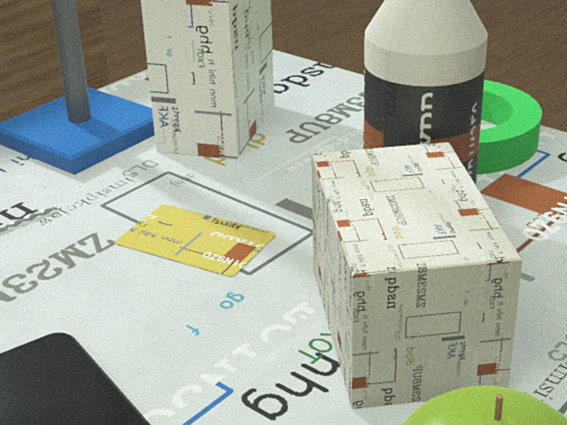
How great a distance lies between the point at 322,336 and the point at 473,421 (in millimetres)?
177

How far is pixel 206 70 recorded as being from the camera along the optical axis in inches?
26.41

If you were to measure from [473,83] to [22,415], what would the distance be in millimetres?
292

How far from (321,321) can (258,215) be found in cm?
12.1

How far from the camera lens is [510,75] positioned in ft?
8.67

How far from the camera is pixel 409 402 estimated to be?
1.544 feet

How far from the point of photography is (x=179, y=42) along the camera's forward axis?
666mm

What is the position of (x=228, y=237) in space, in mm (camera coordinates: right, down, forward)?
(-34, 16, 607)

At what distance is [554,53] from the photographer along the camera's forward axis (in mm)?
2775

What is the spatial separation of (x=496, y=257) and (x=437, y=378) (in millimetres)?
68

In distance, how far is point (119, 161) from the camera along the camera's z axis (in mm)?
703

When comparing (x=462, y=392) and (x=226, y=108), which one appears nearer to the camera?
(x=462, y=392)

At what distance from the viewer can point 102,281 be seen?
1.873ft

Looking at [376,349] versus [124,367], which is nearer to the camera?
[376,349]

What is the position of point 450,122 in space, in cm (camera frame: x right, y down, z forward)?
(9.3, -5.0, 54.6)

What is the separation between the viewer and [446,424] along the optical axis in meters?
0.35

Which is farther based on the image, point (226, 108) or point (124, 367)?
point (226, 108)

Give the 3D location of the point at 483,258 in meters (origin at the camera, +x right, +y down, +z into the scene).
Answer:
(0.089, 0.021, 0.438)

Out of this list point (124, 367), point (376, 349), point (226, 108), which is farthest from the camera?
point (226, 108)

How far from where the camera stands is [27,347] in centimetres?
50.5

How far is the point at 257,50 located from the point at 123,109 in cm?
11.3

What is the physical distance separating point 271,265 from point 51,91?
53.8 centimetres

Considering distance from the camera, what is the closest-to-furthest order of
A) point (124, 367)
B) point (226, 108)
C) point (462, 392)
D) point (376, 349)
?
point (462, 392) → point (376, 349) → point (124, 367) → point (226, 108)
